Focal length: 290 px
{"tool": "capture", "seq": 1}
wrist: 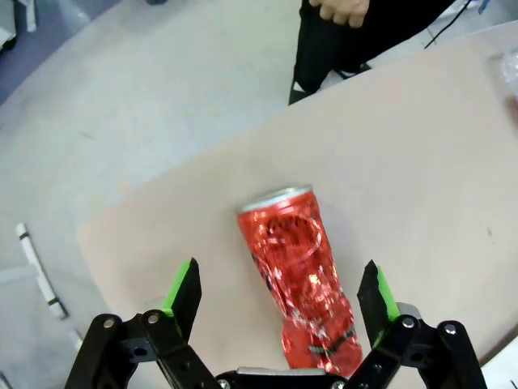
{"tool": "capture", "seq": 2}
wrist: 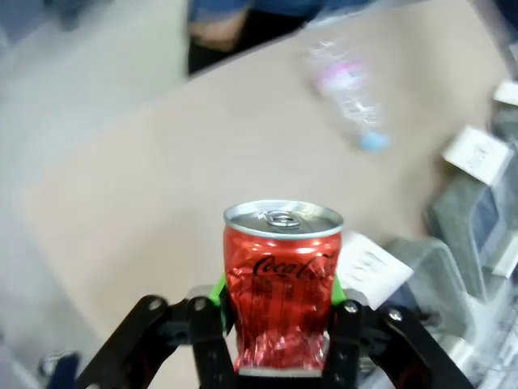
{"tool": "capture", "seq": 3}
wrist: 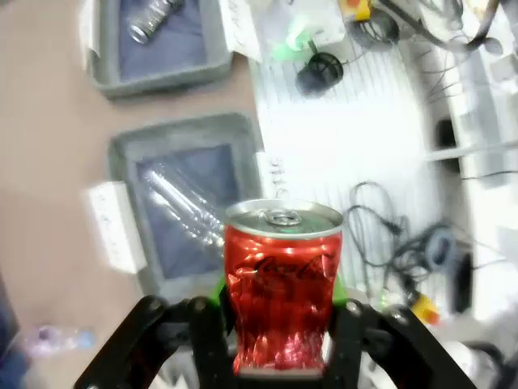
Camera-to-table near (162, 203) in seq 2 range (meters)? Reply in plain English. About 0.335 metres.
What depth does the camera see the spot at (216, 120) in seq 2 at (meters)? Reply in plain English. It's roughly 0.354 metres from the lens.
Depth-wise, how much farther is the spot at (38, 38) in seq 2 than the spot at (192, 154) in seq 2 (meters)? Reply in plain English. Depth difference is 0.640 metres.
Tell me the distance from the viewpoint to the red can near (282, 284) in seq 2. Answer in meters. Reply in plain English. It's roughly 0.108 metres from the lens.
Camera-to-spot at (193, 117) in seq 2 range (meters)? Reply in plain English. Somewhere near 0.346 metres.
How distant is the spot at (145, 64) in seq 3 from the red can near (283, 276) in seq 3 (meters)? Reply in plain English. Looks like 0.492 metres.
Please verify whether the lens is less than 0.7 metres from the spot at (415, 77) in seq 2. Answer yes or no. yes
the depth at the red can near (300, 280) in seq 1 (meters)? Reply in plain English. Close to 0.162 metres.
